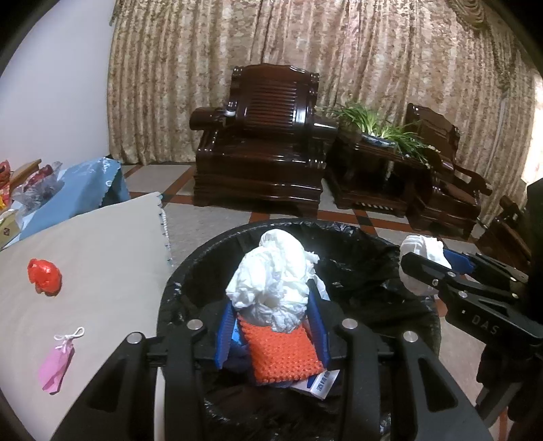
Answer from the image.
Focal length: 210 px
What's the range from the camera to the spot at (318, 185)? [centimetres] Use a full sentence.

The estimated depth of the spot at (318, 185) from the camera is 117.9 cm.

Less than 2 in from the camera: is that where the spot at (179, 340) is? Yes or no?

No.

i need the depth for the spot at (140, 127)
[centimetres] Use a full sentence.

The range from the camera to the spot at (140, 127) is 167.8 cm.

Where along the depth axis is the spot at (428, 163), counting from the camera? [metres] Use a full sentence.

Seen from the camera, the spot at (428, 163) lies at a depth of 1.175 m.

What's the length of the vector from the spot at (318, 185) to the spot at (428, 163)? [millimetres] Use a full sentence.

The Euclidean distance from the spot at (318, 185) to the spot at (428, 163) measures 940 mm.

